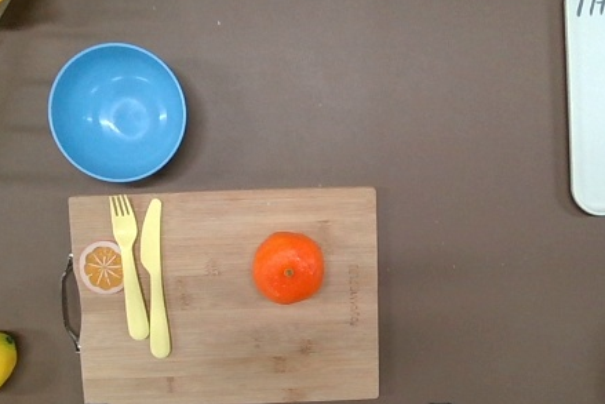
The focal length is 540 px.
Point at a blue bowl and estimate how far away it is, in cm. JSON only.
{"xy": [117, 108], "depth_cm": 55.8}
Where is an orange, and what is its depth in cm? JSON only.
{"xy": [290, 262], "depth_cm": 52.1}
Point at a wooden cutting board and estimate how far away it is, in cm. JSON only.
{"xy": [243, 349], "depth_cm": 58.8}
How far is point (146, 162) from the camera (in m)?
0.551
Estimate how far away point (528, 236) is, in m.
0.597
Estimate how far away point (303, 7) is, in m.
0.567
